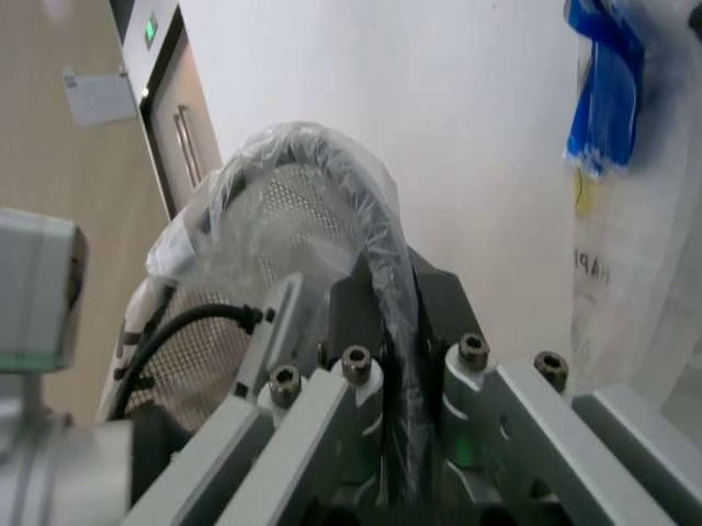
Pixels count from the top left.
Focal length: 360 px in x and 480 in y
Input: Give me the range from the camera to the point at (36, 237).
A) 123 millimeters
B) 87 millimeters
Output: A
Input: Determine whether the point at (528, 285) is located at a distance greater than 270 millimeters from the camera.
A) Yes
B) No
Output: A
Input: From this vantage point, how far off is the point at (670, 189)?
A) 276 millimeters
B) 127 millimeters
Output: A
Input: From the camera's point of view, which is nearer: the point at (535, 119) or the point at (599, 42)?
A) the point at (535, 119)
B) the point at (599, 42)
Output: B
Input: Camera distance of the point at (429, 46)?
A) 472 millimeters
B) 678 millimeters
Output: A
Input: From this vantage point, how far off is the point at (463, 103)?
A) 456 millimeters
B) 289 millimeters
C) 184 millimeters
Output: A
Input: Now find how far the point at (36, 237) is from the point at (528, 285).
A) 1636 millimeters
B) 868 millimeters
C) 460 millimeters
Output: C
